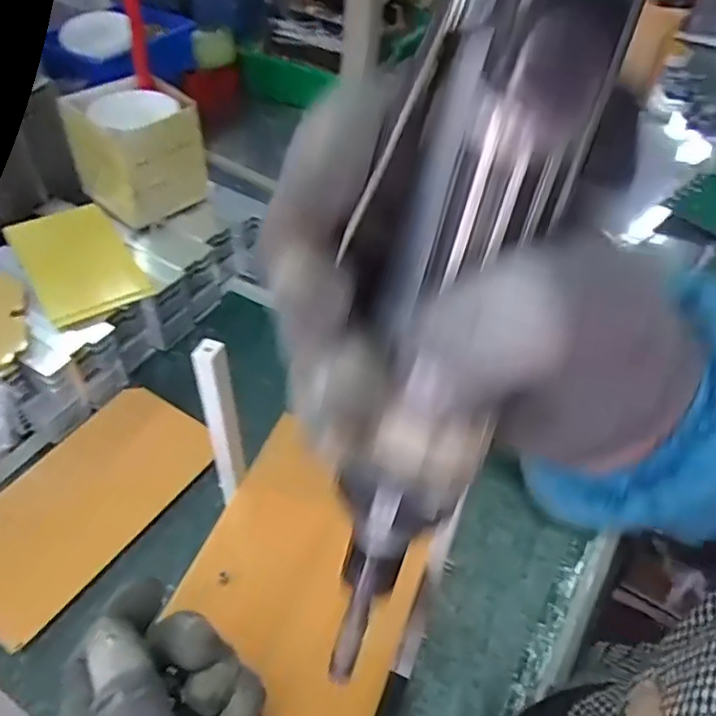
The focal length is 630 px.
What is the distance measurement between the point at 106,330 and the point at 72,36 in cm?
55.2

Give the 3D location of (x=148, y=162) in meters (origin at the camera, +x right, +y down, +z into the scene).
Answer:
(-0.218, -0.203, 0.653)

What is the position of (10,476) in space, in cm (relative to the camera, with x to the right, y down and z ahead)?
(-32.4, 11.0, 58.7)

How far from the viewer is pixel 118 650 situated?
0.241m

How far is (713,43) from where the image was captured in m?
1.431

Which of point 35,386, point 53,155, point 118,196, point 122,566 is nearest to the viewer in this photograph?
point 122,566

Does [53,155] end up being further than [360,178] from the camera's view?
Yes

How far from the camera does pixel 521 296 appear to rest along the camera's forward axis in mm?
128

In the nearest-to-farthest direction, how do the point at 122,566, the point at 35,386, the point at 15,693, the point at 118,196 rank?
the point at 15,693
the point at 122,566
the point at 35,386
the point at 118,196

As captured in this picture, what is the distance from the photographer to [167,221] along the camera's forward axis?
72.2 centimetres

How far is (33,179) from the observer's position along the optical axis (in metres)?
0.873

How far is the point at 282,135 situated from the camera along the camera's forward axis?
107.6 cm

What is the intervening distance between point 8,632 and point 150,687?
319mm

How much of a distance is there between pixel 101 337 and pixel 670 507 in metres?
0.525

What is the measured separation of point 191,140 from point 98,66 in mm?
336

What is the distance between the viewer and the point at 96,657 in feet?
0.795

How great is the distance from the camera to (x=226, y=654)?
0.268 meters

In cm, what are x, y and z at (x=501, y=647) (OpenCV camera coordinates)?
(11.1, 22.5, 48.9)

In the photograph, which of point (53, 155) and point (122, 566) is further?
point (53, 155)

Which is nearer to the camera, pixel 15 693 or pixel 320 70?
pixel 15 693

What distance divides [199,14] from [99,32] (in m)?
0.231

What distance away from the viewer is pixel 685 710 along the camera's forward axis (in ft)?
0.694

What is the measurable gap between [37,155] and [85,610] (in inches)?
25.11
